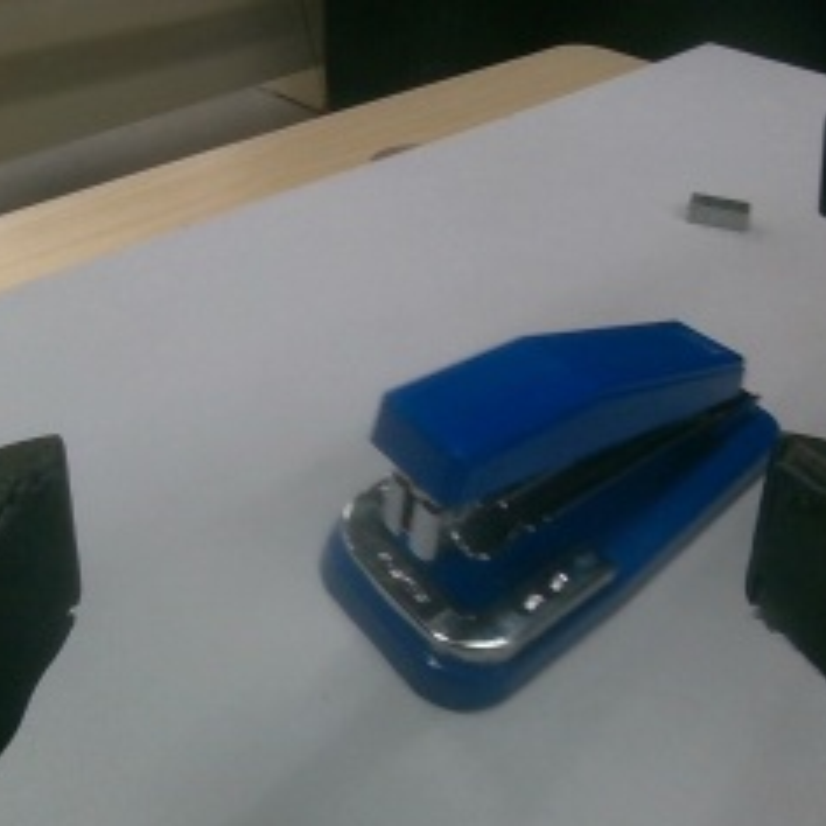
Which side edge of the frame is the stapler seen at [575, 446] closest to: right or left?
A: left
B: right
B: right
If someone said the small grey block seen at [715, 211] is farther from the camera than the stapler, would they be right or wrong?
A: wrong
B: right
B: right
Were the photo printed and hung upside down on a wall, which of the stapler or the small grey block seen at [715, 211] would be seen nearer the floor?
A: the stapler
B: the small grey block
B: the small grey block
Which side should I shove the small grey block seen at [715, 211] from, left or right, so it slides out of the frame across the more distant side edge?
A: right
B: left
A: right
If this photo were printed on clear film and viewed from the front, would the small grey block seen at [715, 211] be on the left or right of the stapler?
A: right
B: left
A: right
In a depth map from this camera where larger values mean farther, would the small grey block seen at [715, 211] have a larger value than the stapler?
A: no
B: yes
B: yes
